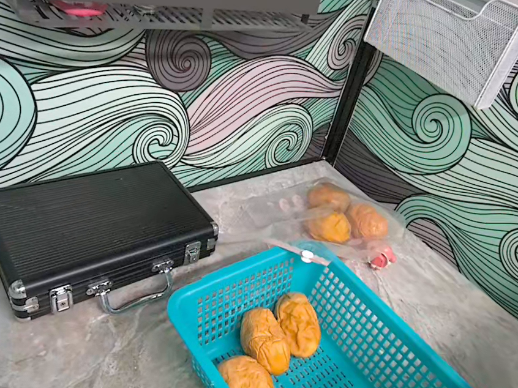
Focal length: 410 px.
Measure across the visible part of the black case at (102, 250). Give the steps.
True size ≈ 22.1 cm
Opposite edges: (89, 174), (113, 311)
Size in pixels = √((113 - 89)² + (311 - 174)²) = 139 px
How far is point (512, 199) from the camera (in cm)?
78.0
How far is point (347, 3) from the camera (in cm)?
83.9
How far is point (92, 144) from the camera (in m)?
0.673
